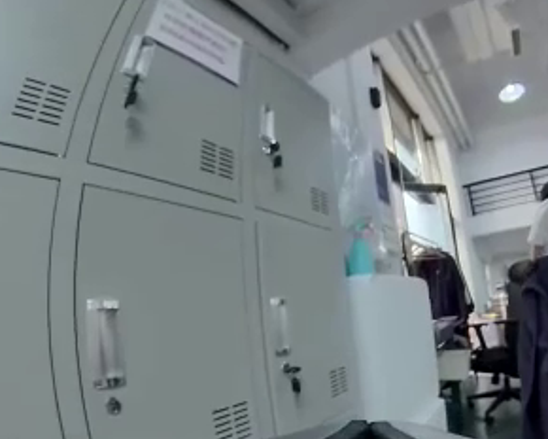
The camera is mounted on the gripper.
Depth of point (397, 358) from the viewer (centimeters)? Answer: About 70.5 cm.
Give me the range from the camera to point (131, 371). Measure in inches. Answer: Looks like 13.5 in.
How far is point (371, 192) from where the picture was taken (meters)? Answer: Somewhere near 1.161 m.
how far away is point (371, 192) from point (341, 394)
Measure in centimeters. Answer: Best guess: 83.1 cm.
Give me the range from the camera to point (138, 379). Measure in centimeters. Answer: Roughly 34.5 cm from the viewpoint.
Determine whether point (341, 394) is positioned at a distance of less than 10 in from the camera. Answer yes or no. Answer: no
